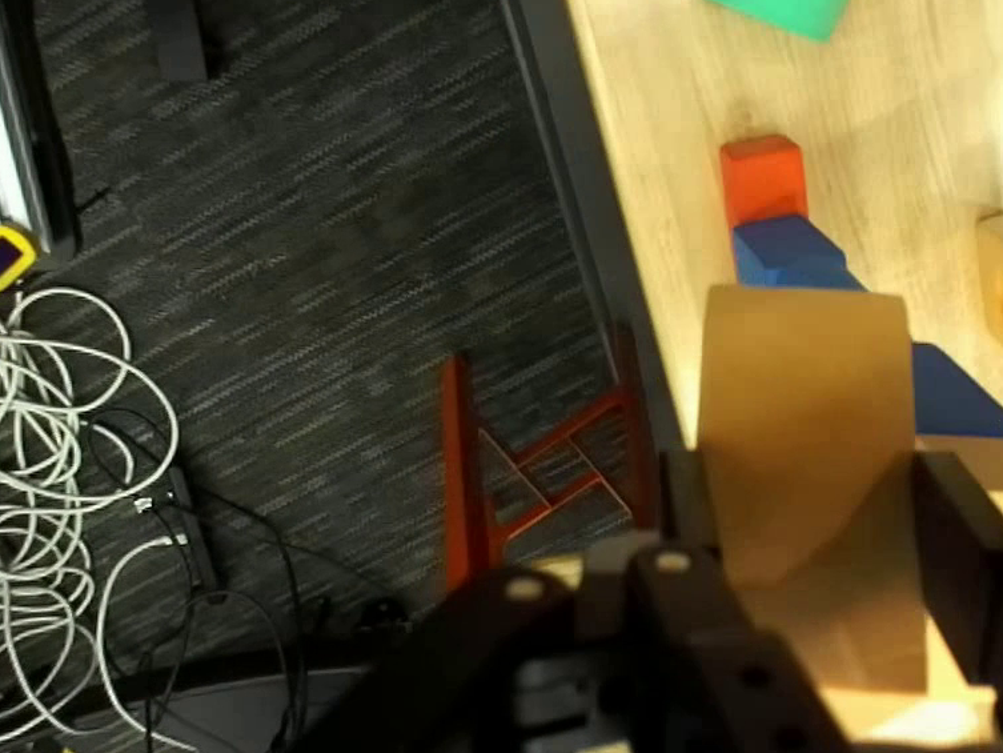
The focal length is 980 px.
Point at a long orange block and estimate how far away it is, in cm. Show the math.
Pixel: (765, 193)
Edges: (722, 186), (804, 173)
Size in pixels = √((804 − 722)² + (186 − 173)²) = 83 px
True size ≈ 4.2 cm
Distance = focal length × true size ÷ size in pixels = 980 × 4.2 ÷ 83 = 49.6 cm
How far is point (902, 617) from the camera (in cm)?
15.8
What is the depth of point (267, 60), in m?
1.34
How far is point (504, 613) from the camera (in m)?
0.11
